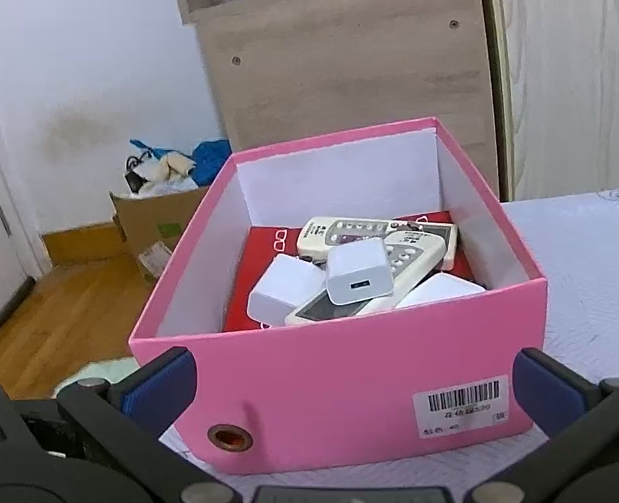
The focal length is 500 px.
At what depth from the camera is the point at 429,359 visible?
0.736 feet

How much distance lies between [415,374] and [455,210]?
0.754ft

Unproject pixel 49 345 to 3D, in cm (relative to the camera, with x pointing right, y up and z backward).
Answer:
(-64.5, -23.4, -109.1)

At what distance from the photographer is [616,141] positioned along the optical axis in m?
0.700

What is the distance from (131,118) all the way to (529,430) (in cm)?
124.4

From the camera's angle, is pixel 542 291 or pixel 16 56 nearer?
pixel 542 291

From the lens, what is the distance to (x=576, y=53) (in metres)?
0.642

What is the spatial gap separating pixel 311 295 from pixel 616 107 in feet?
2.093

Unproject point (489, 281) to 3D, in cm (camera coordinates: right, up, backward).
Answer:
(12.2, -2.1, -32.3)

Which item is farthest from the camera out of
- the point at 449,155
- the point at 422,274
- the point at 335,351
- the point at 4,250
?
the point at 4,250

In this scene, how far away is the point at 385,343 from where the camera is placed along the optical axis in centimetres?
22.1

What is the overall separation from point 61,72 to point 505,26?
1.142 meters

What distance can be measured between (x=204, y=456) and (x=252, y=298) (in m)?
0.127

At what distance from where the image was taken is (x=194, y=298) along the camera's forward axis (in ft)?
1.097

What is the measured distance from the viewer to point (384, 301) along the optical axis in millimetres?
327

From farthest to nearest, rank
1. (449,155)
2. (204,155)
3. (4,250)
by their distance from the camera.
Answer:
(4,250), (204,155), (449,155)

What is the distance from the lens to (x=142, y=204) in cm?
106.3

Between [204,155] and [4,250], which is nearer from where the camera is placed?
[204,155]

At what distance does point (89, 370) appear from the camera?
85.4 centimetres

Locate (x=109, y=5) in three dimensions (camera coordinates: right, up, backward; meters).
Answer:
(-0.530, 0.627, -1.099)

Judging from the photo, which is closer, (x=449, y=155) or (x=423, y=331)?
(x=423, y=331)

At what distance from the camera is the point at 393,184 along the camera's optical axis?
0.483 metres
